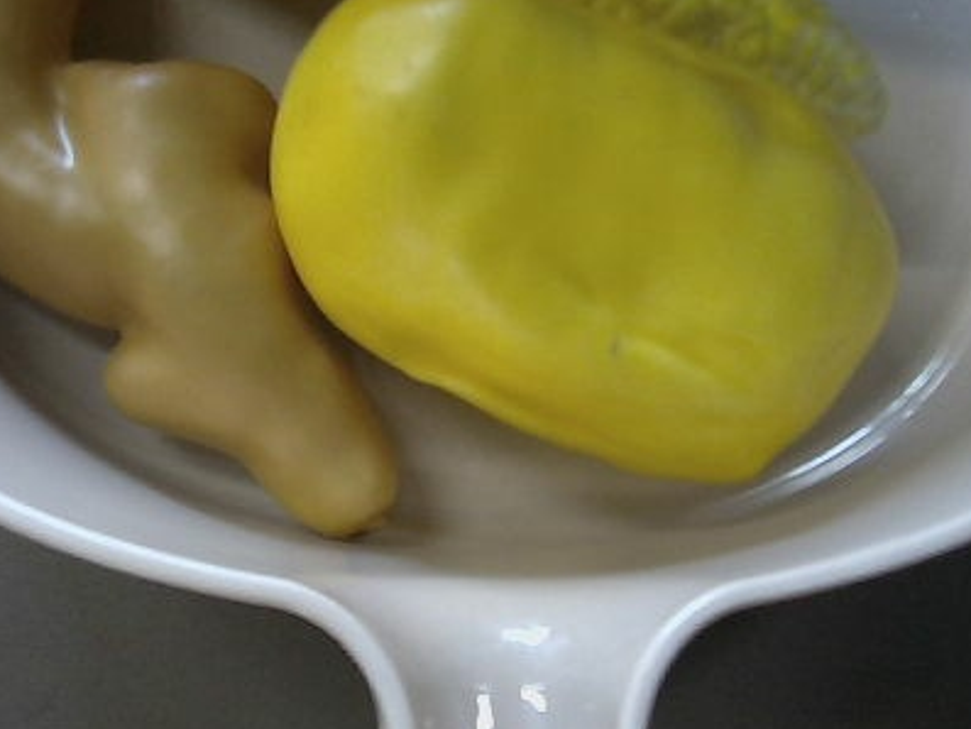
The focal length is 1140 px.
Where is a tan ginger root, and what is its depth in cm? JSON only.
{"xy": [103, 184], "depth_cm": 16.6}
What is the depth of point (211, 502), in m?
0.178
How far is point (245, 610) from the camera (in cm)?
20.2
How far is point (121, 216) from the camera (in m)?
0.165
